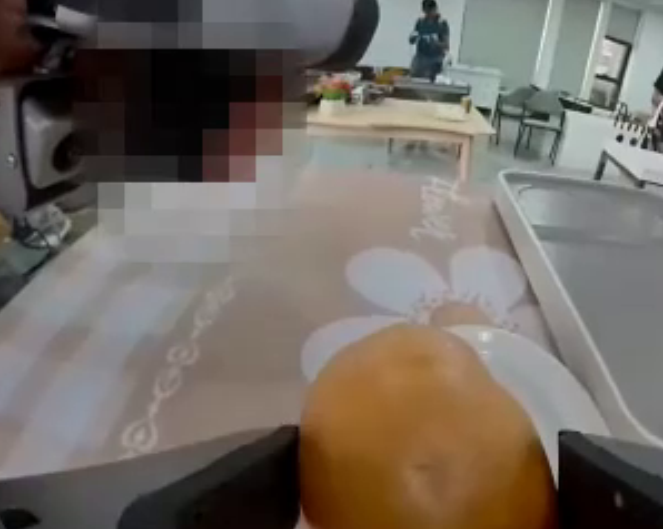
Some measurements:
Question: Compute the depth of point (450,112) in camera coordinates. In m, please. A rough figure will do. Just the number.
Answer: 1.7

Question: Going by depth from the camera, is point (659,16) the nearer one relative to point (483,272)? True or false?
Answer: False

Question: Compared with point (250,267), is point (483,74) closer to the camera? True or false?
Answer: False

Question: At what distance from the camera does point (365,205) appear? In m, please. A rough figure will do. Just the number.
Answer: 0.3

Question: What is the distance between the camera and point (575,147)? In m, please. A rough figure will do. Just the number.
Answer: 3.2

